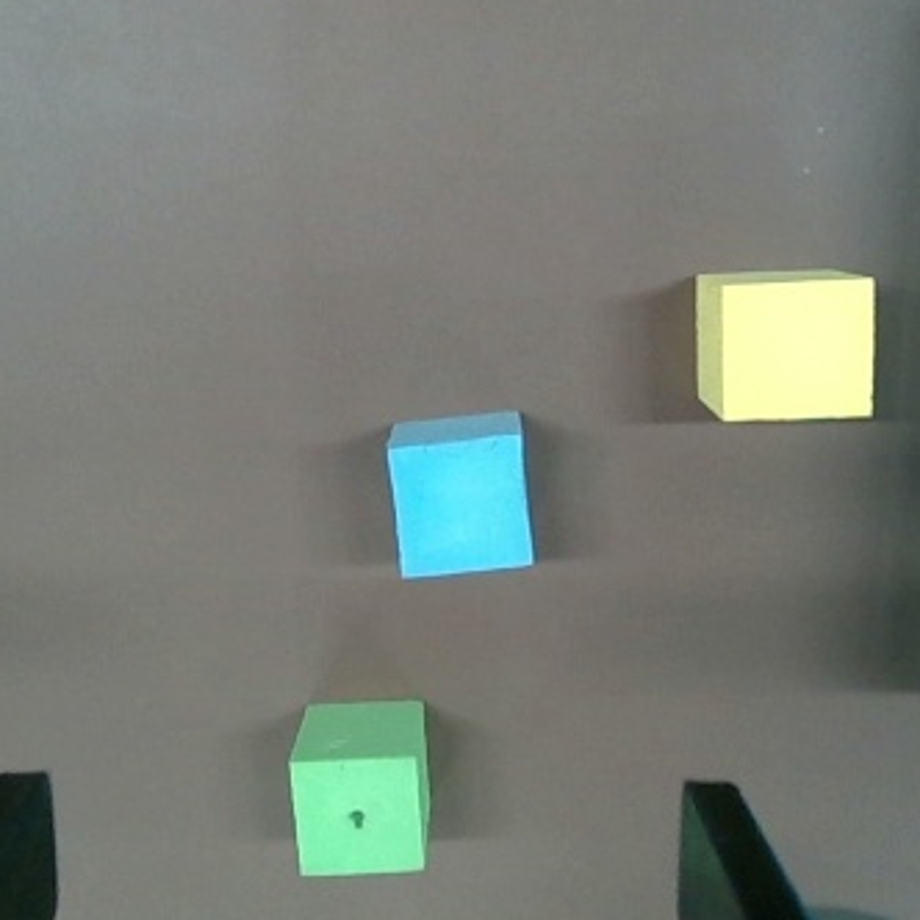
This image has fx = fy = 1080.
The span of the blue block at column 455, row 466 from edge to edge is 5.8 cm.
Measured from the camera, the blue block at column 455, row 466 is 47.3 cm away.
